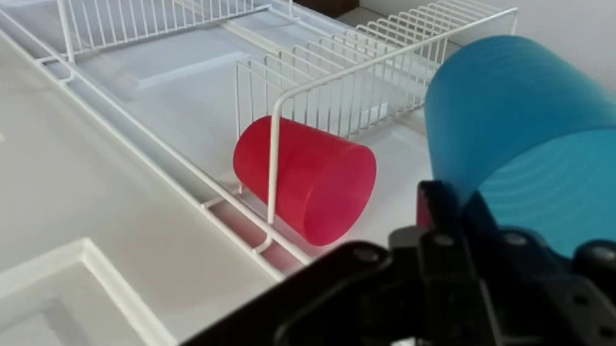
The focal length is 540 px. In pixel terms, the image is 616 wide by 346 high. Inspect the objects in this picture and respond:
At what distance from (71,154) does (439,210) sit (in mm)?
409

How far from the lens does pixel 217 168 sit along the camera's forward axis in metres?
0.467

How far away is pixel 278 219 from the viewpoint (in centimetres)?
39.5

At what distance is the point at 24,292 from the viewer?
1.194 ft

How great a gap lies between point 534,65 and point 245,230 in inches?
10.75

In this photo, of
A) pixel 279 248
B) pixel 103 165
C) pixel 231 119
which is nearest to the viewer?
pixel 279 248

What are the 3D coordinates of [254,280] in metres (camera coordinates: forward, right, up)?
(0.363, -0.035, -0.071)

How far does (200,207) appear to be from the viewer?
0.413 m

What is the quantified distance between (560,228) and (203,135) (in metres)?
0.382

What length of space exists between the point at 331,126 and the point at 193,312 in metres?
0.235

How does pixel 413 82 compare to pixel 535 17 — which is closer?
pixel 413 82

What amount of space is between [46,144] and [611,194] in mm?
456

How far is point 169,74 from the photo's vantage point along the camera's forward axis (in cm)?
60.9

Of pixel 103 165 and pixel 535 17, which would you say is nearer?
pixel 103 165

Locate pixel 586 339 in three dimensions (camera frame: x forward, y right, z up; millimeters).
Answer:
(85, 45, -27)

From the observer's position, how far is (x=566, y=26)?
1046mm

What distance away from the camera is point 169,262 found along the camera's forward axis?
1.235 feet

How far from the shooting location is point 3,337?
335 millimetres

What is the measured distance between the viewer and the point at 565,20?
1.043 meters

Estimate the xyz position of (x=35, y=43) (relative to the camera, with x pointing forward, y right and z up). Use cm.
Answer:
(66.5, -32.2, 15.5)

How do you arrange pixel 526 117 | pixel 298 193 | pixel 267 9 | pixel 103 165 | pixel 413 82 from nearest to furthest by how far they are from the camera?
pixel 526 117 < pixel 298 193 < pixel 103 165 < pixel 413 82 < pixel 267 9

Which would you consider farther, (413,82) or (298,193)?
(413,82)

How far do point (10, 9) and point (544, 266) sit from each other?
819 millimetres
